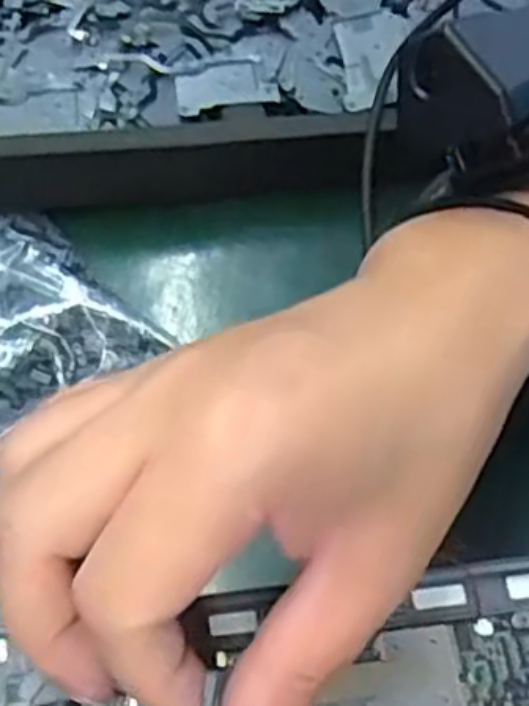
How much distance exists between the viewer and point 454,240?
0.23m

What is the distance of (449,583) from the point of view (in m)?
0.24

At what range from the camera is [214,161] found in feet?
1.37

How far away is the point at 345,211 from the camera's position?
0.44 metres

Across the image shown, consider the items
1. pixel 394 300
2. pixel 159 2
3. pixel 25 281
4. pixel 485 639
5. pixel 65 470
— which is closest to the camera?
pixel 65 470

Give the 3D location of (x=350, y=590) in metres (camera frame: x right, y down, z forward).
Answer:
(0.017, 0.048, 0.182)

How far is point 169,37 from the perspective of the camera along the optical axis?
0.43 metres

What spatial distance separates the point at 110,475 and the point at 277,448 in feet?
0.11

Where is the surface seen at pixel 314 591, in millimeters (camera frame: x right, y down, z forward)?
(10, 49, 183)

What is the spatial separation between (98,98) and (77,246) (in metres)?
0.07

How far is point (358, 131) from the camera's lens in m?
0.41

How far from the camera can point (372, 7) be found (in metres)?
0.43

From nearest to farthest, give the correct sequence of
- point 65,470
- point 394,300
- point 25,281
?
point 65,470 → point 394,300 → point 25,281

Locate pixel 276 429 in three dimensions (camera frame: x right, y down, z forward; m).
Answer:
(0.002, 0.015, 0.172)

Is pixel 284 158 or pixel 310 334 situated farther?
pixel 284 158

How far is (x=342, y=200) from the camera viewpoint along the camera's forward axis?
1.439ft

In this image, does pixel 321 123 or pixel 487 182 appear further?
pixel 321 123

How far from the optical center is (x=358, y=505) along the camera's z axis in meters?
0.18

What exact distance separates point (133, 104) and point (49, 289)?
0.324ft

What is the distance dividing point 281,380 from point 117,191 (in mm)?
271

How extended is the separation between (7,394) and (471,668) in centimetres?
23.1

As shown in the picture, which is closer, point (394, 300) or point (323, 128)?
point (394, 300)

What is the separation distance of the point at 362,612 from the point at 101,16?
347mm
